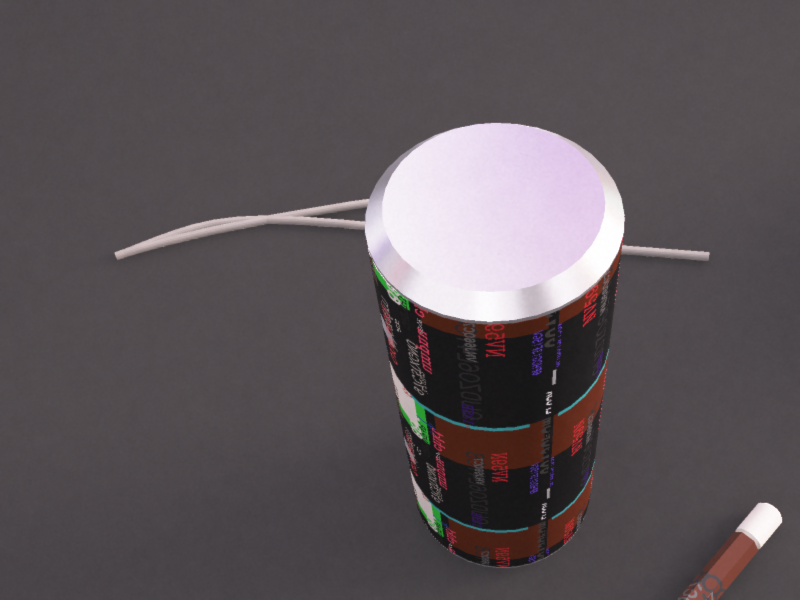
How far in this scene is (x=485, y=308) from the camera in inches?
7.74

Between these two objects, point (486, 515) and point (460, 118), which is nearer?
point (486, 515)

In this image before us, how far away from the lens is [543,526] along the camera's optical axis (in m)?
0.279

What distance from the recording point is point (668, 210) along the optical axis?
0.375m

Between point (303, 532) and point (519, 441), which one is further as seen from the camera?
point (303, 532)

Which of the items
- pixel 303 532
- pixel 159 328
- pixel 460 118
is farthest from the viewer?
pixel 460 118

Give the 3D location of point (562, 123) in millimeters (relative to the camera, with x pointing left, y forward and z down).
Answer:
(-64, 406, -69)

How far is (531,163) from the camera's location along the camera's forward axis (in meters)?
0.214

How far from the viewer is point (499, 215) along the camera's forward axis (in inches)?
8.14

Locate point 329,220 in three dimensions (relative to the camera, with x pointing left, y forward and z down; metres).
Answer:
(0.026, 0.383, -0.030)

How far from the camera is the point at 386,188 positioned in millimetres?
214

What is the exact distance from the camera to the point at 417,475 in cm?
27.9

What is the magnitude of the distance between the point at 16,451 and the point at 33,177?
0.126 meters

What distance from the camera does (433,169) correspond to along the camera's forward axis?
0.708ft

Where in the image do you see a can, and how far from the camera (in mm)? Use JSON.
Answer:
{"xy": [498, 330], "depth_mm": 199}

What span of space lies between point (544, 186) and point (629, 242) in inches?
6.56

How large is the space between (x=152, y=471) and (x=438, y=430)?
0.426 ft

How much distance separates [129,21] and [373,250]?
308 millimetres
